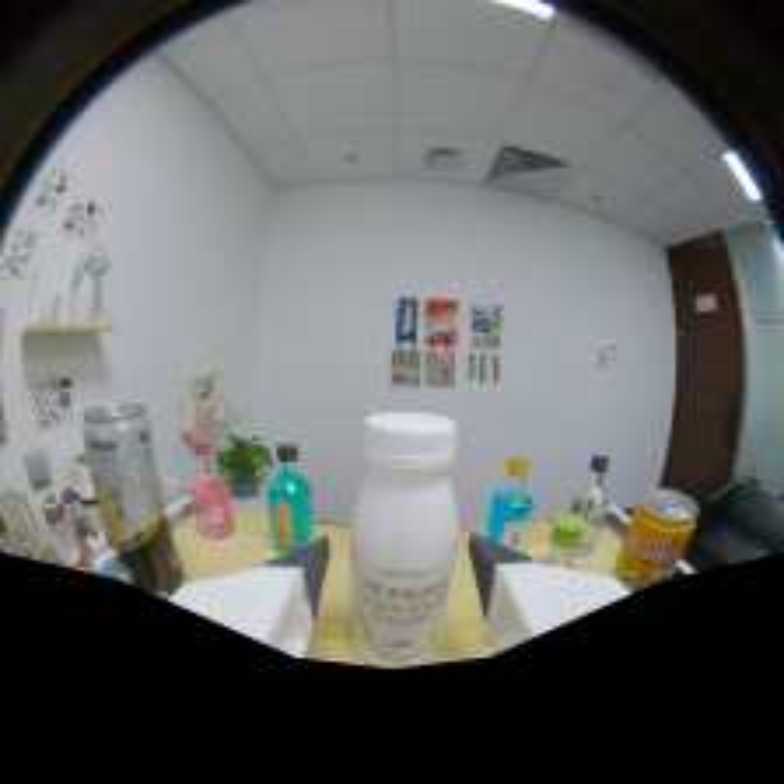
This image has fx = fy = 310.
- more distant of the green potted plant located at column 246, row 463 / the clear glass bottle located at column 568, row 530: The green potted plant
